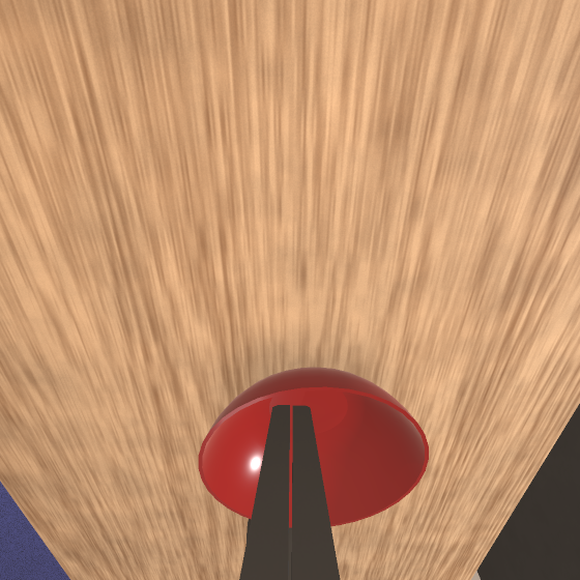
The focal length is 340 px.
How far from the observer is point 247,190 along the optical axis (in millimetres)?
219

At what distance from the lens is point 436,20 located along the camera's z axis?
0.582 ft

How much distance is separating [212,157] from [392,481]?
0.295m

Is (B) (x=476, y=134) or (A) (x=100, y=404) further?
(A) (x=100, y=404)

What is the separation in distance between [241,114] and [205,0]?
0.053 m

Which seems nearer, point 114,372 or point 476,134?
point 476,134

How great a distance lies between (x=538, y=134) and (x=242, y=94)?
6.94 inches

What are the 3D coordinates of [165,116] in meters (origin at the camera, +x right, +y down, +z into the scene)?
(-0.072, -0.100, 0.197)

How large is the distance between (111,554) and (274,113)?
0.568 metres

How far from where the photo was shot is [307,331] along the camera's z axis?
0.276 m

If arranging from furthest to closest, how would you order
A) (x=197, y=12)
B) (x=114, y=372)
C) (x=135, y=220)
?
1. (x=114, y=372)
2. (x=135, y=220)
3. (x=197, y=12)

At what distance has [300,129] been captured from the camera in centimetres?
20.2

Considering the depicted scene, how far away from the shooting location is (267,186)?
218 mm

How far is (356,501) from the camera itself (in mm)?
312

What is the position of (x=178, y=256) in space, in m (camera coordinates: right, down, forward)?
(-0.078, -0.024, 0.241)

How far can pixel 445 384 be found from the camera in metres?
0.309

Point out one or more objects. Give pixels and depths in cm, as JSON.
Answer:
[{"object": "bowl", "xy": [347, 435], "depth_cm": 32.9}]

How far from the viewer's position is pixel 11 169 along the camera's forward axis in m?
0.210
